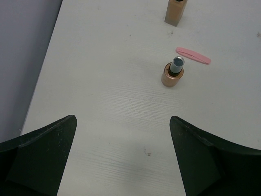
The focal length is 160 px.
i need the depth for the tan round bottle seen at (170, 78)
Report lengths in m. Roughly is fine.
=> Roughly 0.30 m
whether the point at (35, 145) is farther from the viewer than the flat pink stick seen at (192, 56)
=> No
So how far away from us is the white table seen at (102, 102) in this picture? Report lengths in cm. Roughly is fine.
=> Roughly 35 cm
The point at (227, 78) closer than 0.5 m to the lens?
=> Yes
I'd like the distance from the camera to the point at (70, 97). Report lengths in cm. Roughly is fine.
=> Roughly 36 cm
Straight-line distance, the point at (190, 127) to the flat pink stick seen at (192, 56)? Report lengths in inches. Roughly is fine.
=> Roughly 11 in
